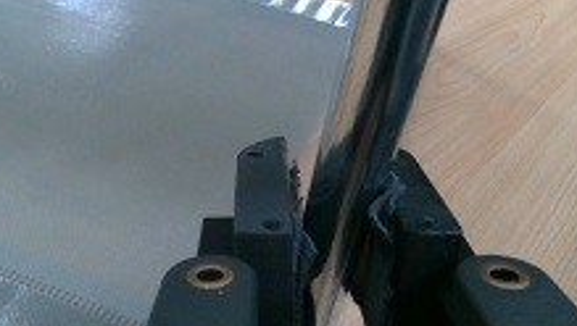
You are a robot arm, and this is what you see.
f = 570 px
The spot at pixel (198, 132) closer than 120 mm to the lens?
No.

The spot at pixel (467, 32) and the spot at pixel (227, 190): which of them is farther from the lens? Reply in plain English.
In terms of distance to the camera, between the spot at pixel (467, 32) and the spot at pixel (227, 190) the larger belongs to the spot at pixel (467, 32).

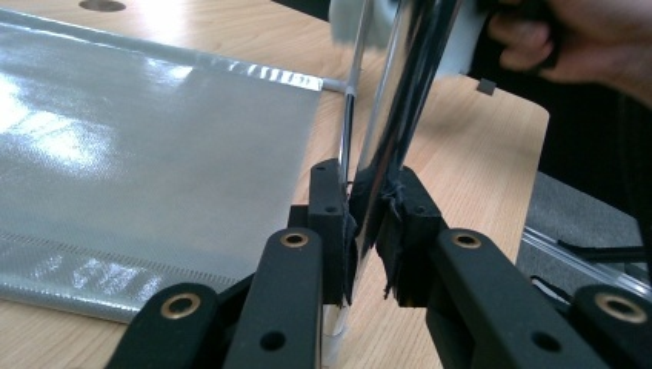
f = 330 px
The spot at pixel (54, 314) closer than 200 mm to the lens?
Yes.

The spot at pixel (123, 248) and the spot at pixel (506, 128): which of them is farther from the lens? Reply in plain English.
In terms of distance to the camera, between the spot at pixel (123, 248) and the spot at pixel (506, 128) the larger belongs to the spot at pixel (506, 128).

